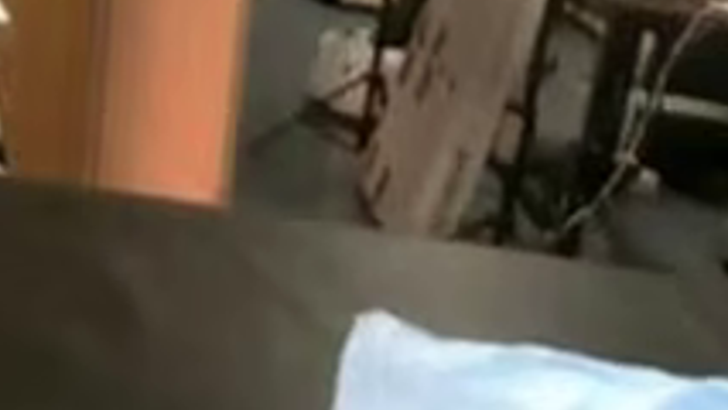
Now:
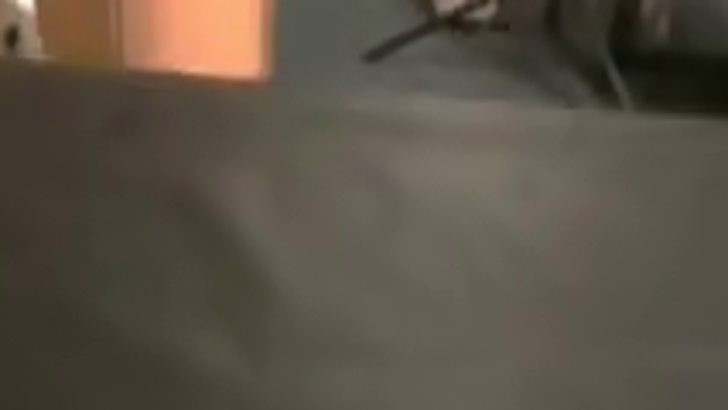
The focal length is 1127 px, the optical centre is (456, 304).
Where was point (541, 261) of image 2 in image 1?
[354, 319]
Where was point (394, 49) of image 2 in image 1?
hidden
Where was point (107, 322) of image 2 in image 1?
[5, 322]
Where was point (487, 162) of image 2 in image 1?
[329, 259]
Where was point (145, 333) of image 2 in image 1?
[33, 330]
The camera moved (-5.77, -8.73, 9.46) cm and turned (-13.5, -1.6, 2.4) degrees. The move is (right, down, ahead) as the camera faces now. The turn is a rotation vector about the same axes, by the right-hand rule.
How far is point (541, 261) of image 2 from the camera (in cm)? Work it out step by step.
Match in image 1: (354, 319)
Lens distortion: small
Corrected for the turn = (354, 319) rotated by (13.5, 1.6, -2.4) degrees = (379, 53)
Shift in y = 53 - 261 = -208 px
Pixels from centre = 53 - 304 = -251 px
Depth = (focal length × move down - pixels from centre × move ahead) / shift = (1127 × (-8.73) - (-251) × 9.46) / (-208) = (-9838.71 - (-2374.46)) / (-208) = -7464.25 / (-208) = 35.9 cm
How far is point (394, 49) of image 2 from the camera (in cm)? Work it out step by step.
Match in image 1: hidden, so can't triangulate
Depth ≈ 231.6 cm
